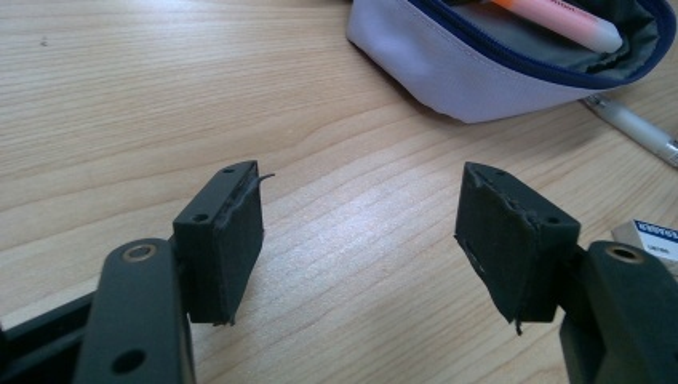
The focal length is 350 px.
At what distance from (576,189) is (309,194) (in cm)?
13.9

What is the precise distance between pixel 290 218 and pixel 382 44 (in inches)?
4.21

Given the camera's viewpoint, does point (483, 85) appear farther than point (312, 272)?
Yes

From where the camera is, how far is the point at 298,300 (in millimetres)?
115

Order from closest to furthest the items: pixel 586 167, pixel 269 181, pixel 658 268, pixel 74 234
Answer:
pixel 658 268 < pixel 74 234 < pixel 269 181 < pixel 586 167

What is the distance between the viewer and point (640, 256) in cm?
6.7

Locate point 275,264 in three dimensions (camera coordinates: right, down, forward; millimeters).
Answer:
(-22, 25, 119)

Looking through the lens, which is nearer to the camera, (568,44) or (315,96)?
(315,96)

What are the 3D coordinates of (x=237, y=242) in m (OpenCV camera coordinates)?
(-0.023, 0.011, 0.079)

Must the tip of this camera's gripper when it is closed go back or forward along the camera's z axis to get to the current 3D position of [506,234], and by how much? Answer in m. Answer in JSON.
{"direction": "back", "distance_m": 0.028}

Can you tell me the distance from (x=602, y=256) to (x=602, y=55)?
23.9 centimetres

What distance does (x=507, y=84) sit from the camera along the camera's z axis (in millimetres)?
151

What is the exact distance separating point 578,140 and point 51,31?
272 mm

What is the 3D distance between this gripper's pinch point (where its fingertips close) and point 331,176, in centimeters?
3.8

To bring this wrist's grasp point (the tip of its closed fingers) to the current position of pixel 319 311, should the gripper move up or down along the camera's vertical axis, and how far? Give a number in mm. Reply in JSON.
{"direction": "down", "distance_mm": 44}

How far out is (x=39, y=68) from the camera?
13.9 cm

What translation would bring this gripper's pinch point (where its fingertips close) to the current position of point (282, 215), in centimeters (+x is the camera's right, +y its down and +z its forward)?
(-2.6, 1.3, 2.2)

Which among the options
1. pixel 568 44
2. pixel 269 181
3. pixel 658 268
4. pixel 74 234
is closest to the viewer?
pixel 658 268

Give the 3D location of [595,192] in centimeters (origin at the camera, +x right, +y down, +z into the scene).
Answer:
(13.3, 0.0, 17.9)

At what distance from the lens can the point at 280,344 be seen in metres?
0.107

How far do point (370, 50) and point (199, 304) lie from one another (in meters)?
0.158

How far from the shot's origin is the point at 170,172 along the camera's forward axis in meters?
0.128

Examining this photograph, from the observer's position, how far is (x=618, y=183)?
0.187 m

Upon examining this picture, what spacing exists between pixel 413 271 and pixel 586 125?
0.162 metres

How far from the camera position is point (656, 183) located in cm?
19.5

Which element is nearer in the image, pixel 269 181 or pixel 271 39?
pixel 269 181

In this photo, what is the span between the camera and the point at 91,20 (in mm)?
160
